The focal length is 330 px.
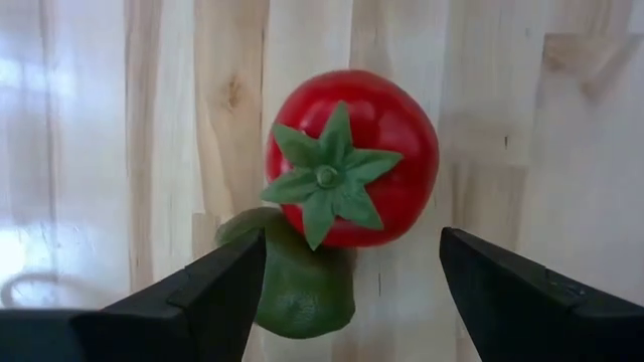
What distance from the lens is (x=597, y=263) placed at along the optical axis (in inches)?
6.10

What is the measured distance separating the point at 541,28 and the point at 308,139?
0.414ft

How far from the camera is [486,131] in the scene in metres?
0.158

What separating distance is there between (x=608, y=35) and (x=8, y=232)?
1.177ft

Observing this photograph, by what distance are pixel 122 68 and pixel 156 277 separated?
0.126m

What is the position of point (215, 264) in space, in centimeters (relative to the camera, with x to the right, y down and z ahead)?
(-2.6, 1.9, 7.7)

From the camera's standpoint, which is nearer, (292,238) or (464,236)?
(464,236)

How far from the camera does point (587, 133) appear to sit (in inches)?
5.89

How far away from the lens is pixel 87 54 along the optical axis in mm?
190

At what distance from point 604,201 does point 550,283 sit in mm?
121

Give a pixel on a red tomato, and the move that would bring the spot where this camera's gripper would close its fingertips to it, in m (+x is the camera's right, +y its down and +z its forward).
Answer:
(352, 162), offset (-0.001, -0.026, -0.003)

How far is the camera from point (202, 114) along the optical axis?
18.2cm

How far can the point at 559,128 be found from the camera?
15.1 centimetres

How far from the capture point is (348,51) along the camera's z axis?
0.165 metres

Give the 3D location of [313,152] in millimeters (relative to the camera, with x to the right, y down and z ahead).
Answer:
(-4, -10, 107)

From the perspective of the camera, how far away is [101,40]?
7.39 inches

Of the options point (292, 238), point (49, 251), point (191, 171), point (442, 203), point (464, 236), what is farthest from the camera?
point (49, 251)
